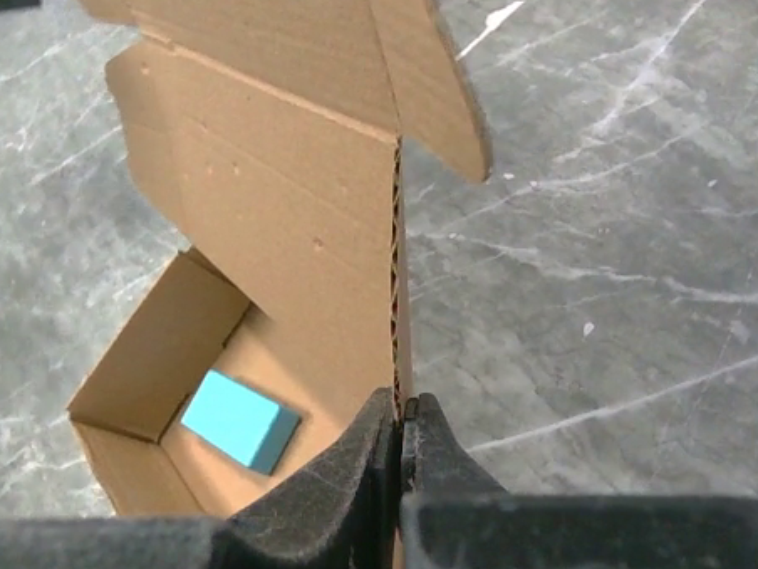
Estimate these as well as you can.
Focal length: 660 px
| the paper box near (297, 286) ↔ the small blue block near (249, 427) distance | 9.7 centimeters. |
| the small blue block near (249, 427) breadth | 2.8 centimeters. |
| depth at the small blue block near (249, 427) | 28.3 centimeters. |
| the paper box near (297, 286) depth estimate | 21.2 centimeters. |
